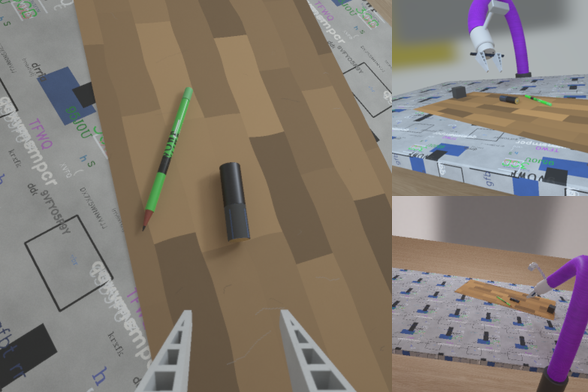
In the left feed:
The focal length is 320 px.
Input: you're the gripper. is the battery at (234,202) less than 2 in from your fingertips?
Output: No.
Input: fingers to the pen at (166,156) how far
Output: Looks like 15.4 cm.
